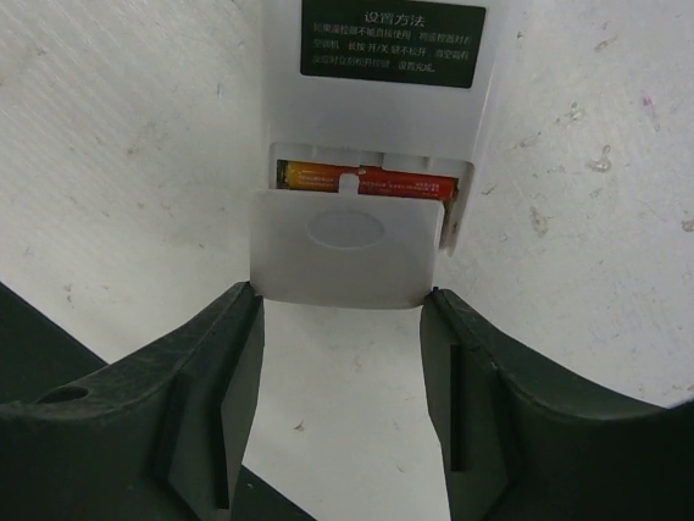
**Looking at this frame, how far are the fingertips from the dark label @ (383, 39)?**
7.1 centimetres

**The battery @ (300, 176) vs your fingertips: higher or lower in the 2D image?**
higher

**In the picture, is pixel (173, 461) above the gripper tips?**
no

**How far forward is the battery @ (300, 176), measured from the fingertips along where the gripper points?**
1.1 centimetres

